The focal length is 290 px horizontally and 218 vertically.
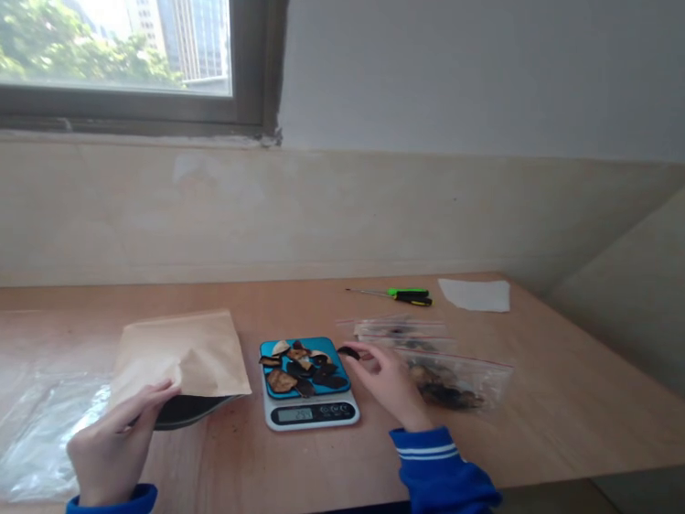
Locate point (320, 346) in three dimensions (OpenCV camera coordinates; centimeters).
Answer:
(-3.7, 20.1, 47.9)

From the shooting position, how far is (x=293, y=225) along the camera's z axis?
60.2cm

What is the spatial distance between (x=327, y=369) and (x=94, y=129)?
0.594 metres

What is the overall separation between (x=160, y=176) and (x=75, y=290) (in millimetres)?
398

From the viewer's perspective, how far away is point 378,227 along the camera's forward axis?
2.178 ft

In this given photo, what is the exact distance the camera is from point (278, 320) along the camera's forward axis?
56.4 centimetres

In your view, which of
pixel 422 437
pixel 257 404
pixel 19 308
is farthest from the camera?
pixel 19 308

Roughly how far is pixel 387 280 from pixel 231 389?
0.522 m

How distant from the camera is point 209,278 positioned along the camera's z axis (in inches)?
24.62

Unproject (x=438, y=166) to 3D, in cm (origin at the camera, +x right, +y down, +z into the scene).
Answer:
(16.5, -21.7, 61.3)

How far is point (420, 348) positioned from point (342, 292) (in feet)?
0.770

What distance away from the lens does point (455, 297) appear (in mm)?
740

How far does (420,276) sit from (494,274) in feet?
0.649

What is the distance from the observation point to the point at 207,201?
0.515m

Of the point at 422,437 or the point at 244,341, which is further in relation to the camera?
the point at 244,341

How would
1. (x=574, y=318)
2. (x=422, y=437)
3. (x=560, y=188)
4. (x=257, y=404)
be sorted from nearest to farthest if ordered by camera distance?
1. (x=422, y=437)
2. (x=257, y=404)
3. (x=560, y=188)
4. (x=574, y=318)

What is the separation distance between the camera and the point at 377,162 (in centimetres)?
56.5

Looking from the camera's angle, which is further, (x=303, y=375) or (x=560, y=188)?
(x=560, y=188)

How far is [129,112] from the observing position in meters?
0.399

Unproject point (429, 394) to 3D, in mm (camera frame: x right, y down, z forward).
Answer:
(129, 277, 451)

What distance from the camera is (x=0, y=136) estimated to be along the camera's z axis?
1.182ft

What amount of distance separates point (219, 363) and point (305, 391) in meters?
0.138

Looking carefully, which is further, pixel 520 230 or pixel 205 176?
pixel 520 230
